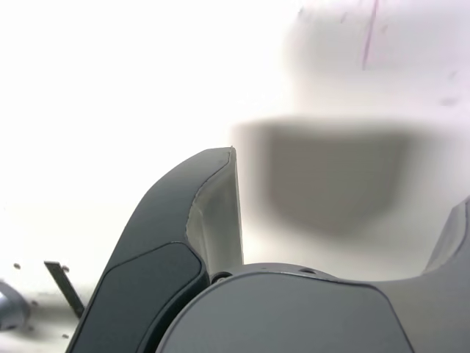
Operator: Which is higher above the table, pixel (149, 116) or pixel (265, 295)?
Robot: pixel (265, 295)
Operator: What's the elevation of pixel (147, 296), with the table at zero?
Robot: 14.7 centimeters
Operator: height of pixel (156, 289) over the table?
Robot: 14.5 centimeters
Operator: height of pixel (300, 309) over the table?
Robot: 14.8 centimeters
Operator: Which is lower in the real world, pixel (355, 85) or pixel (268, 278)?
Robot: pixel (355, 85)
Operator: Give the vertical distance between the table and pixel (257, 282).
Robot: 14.3 centimeters
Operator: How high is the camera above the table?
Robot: 18.3 centimeters
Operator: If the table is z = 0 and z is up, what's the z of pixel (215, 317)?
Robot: 15.1 centimeters
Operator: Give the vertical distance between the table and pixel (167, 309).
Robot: 14.9 centimeters
